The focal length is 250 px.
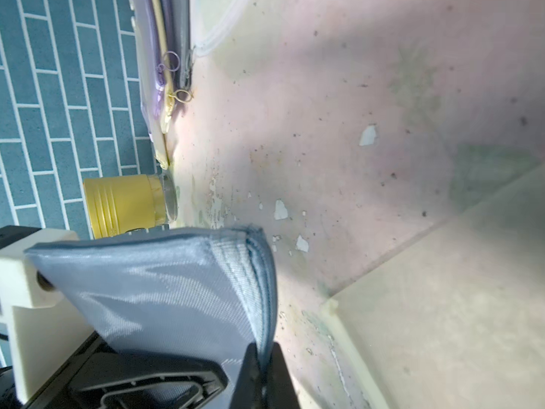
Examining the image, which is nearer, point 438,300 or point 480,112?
point 480,112

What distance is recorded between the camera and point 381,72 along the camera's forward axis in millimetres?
136

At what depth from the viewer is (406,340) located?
0.144 meters

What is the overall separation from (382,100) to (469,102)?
0.126 feet

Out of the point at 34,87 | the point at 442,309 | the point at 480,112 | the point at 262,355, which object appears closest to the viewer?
the point at 262,355

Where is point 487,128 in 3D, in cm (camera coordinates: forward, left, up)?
(10.5, -8.4, 2.8)

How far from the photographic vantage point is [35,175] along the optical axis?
49.2 centimetres

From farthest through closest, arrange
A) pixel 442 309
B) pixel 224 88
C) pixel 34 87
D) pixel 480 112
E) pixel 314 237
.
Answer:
pixel 34 87
pixel 224 88
pixel 314 237
pixel 442 309
pixel 480 112

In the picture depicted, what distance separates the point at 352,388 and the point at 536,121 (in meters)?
0.179

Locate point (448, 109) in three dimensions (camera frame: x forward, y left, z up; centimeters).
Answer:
(11.4, -7.6, 3.8)

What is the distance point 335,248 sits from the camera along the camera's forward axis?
6.99 inches

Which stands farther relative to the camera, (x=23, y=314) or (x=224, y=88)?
(x=224, y=88)

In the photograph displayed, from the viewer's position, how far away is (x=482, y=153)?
0.352 feet

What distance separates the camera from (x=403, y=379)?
0.149 metres

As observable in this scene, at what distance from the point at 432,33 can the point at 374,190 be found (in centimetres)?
7.1

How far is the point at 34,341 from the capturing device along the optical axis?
0.098m

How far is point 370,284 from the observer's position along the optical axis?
0.518 feet

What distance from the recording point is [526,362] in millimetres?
105

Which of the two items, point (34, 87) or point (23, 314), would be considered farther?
point (34, 87)

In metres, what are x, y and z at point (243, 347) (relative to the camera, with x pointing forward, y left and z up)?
(0.102, 0.012, -0.055)

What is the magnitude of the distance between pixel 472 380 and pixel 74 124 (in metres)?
0.697

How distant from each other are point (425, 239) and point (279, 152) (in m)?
0.123

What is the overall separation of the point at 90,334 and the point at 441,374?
17.9 cm
